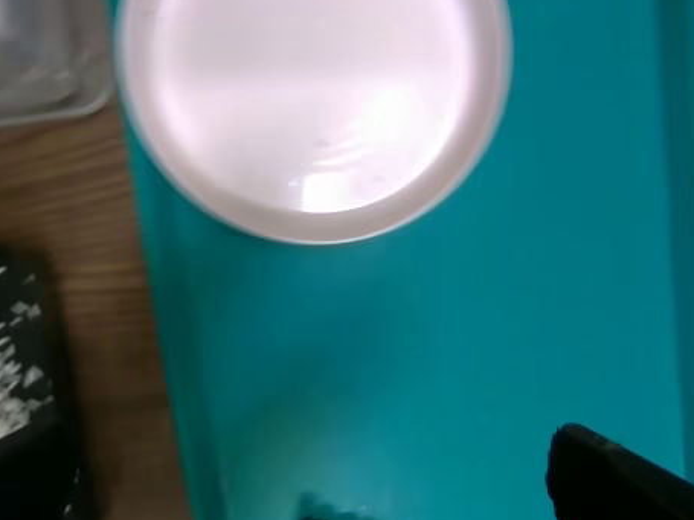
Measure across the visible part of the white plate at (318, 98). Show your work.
Real span ≈ 18.0 cm
Opposite edges: (133, 118), (498, 118)
Apparent span = 498 - 133 = 365 px
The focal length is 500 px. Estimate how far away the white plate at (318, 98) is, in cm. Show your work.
Depth = focal length * real span / apparent span = 500 * 18.0 / 365 = 24.7 cm
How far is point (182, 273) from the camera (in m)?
0.259
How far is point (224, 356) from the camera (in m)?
0.266
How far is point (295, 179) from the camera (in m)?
0.258
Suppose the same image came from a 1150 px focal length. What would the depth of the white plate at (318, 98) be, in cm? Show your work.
Depth = focal length * real span / apparent span = 1150 * 18.0 / 365 = 56.7 cm
